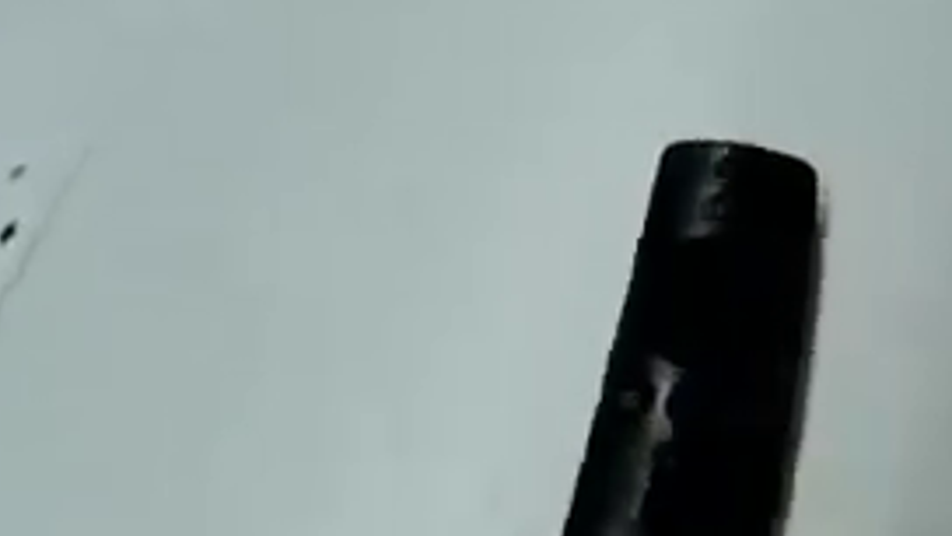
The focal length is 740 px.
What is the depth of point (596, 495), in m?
0.14
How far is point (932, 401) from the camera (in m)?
0.14
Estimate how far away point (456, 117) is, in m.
0.20
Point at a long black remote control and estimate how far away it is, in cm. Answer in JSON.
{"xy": [663, 495], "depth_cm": 13.5}
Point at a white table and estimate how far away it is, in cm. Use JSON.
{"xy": [190, 327], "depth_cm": 19.0}
